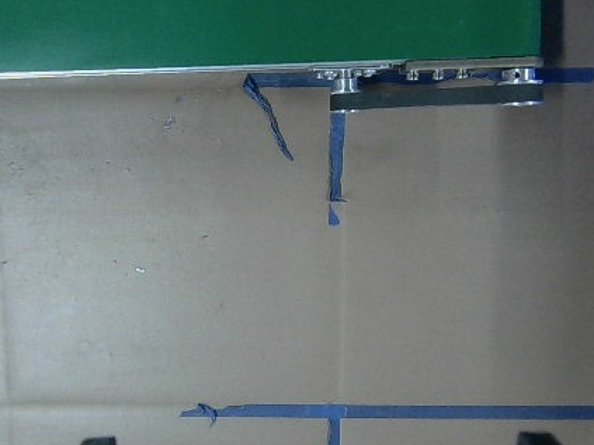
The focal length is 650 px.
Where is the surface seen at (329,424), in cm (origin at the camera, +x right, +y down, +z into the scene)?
(2.4, 14.9, 48.4)

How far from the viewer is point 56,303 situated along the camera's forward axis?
0.471 m

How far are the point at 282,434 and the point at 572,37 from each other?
0.346 meters

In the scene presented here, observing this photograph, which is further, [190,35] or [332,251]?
[332,251]

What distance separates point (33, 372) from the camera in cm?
47.8

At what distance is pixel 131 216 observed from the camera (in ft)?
1.520

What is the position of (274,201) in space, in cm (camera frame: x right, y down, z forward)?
(-1.6, -1.5, 46.3)

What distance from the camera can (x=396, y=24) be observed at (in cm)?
38.0

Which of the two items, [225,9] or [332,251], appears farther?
[332,251]

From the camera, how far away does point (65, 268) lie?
0.468 m

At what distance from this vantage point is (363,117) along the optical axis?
0.455m

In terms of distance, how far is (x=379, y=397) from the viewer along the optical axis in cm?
48.2

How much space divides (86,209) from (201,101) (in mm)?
114

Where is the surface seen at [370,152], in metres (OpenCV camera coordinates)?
(0.051, -0.049, 0.459)

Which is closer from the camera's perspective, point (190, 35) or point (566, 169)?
point (190, 35)

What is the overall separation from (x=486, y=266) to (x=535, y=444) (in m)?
0.341

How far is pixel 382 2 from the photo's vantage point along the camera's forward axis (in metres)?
0.379

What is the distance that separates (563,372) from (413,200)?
0.167 m

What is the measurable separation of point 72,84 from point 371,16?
0.703 feet

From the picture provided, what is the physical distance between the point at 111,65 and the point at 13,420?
0.282m

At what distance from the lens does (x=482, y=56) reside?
38.1cm
